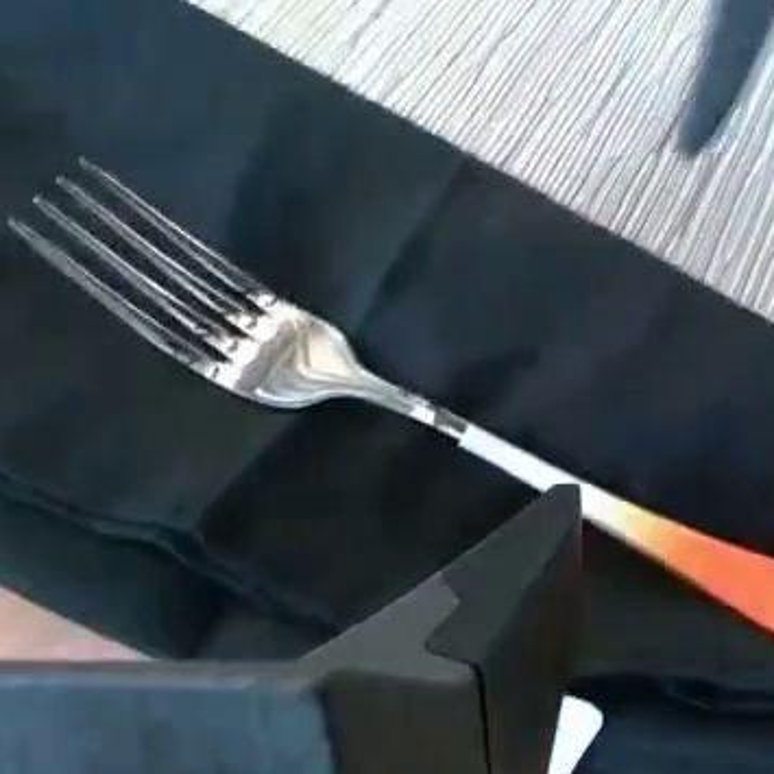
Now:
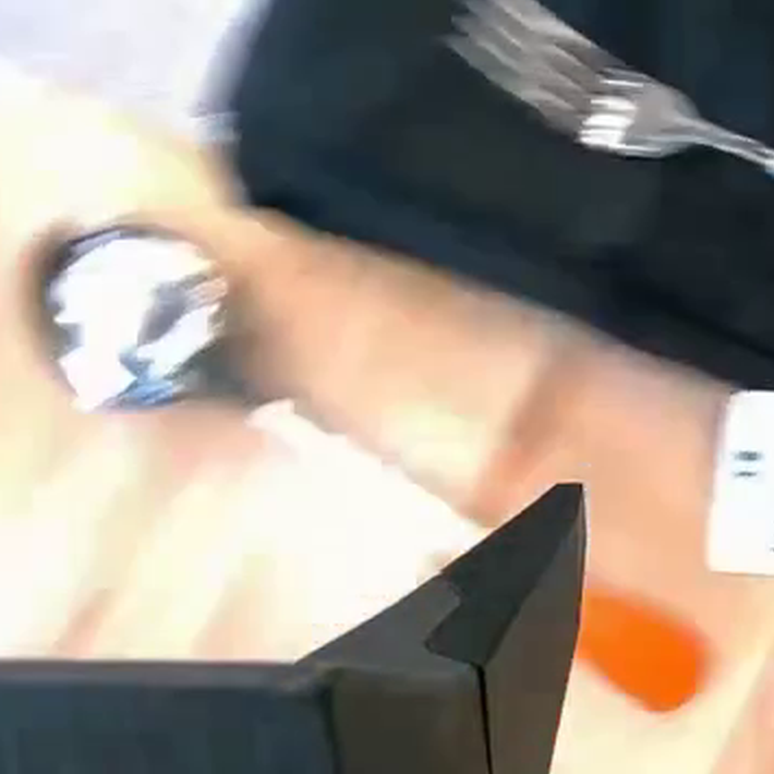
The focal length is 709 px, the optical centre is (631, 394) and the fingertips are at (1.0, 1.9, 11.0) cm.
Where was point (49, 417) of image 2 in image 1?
out of view
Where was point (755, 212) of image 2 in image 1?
[412, 486]
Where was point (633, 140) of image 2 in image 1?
[268, 385]
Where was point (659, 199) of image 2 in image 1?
[283, 461]
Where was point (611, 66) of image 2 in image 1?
[248, 296]
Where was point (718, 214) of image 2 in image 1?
[362, 487]
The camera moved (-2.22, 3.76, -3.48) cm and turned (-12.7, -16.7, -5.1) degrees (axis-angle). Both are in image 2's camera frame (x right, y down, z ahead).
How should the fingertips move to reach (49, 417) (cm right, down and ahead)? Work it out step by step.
In image 1: out of view, so can't triangulate
Depth: about 17.7 cm
Right of the camera: about -14.8 cm
Down from the camera: about 0.6 cm
Offset = (right, down, depth) - fingertips = (-14.8, 0.6, 17.7) - (1.0, 1.9, 11.0) = (-15.8, -1.3, 6.7) cm
Is that point where the fingertips would close? no
